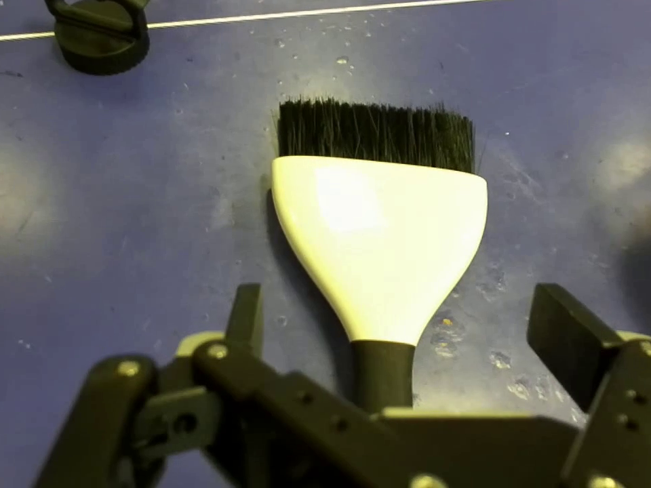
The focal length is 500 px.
[request] What's the depth to the brush near [382, 236]? Tell me briefly.
[reply] Close to 30.6 cm.
[request] how far the spot at [251, 163] from the spot at [581, 292]
Tell me briefly.
[reply] roughly 24.2 cm
